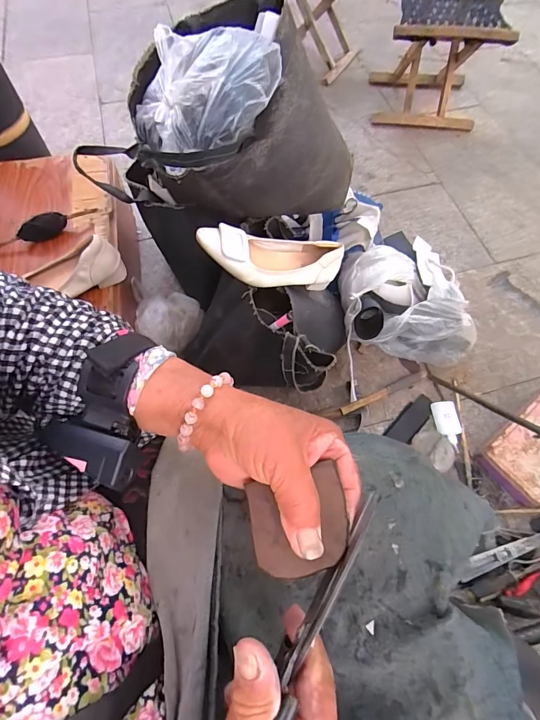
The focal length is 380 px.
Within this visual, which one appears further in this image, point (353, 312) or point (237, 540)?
point (353, 312)

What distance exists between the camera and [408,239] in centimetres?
89.8

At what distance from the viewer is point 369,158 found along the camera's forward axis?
39.59 inches

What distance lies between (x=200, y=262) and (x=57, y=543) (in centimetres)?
55.4

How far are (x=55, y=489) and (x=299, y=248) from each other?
1.589 ft

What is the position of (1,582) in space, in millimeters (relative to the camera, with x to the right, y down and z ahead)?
(-129, 107, 189)

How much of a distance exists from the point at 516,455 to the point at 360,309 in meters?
0.37

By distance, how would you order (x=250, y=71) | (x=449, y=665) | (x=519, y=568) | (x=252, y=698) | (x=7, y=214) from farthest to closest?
(x=7, y=214), (x=519, y=568), (x=250, y=71), (x=449, y=665), (x=252, y=698)

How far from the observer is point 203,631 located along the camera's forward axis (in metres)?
0.26

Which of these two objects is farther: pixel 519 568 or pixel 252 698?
pixel 519 568

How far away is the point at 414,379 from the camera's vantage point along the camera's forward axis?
0.77 m

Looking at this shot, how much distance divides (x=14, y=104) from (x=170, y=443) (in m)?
0.94

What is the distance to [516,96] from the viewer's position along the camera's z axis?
105.2 cm

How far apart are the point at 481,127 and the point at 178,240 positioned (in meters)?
0.91

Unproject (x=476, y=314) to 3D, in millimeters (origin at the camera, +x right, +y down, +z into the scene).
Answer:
(449, -98, 817)

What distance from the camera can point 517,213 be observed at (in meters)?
0.91

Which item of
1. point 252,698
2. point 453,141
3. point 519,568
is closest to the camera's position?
point 252,698

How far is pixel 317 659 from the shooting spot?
215mm

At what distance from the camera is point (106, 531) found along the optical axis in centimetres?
26.4

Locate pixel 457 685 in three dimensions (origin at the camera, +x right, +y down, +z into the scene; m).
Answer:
(0.120, 0.208, 0.248)

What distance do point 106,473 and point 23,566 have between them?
0.202 feet

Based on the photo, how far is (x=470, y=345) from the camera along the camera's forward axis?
0.74 metres

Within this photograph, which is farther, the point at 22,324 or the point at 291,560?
the point at 22,324
